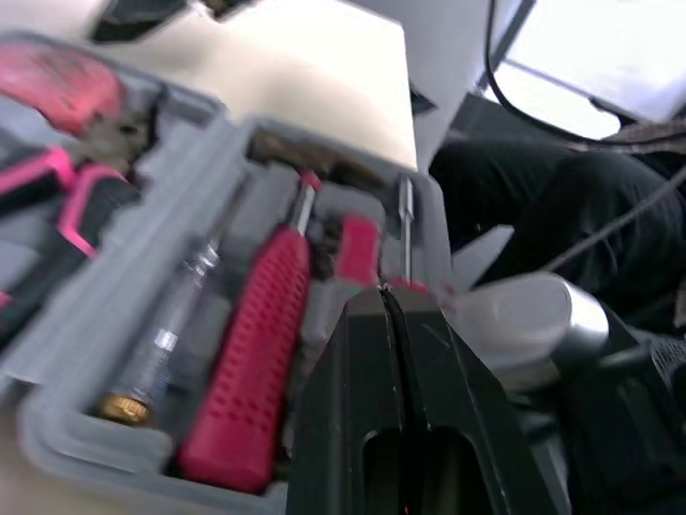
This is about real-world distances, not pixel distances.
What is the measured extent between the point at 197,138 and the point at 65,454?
0.147m

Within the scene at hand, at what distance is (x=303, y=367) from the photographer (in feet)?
0.472

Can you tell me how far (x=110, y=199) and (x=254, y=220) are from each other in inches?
2.15

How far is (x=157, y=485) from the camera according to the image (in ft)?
0.334

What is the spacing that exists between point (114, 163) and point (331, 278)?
0.330 ft

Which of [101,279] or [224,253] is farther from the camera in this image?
[224,253]

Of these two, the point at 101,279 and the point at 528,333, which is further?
the point at 528,333

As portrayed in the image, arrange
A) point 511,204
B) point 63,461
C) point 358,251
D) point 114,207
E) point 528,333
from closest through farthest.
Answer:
point 63,461 → point 114,207 → point 358,251 → point 528,333 → point 511,204

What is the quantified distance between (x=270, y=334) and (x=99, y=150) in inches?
4.27

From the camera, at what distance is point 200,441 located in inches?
4.35

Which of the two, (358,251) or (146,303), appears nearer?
(146,303)

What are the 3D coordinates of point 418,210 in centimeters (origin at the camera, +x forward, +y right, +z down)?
(23.0, 4.0, -2.6)

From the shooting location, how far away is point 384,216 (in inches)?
8.43

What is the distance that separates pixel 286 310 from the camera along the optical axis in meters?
0.151

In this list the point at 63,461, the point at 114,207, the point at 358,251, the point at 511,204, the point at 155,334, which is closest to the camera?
the point at 63,461

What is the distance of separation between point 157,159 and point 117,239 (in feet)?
0.177

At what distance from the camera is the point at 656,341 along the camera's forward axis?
10.62 inches

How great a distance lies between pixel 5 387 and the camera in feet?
0.339

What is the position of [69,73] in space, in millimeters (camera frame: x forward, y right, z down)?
(203, -134, -90)

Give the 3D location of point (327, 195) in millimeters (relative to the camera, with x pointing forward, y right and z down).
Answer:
(212, -9, -31)

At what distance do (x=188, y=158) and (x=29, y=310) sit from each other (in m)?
0.095

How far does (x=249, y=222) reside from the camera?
0.178 m

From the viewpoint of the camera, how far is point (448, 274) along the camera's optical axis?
0.659 feet
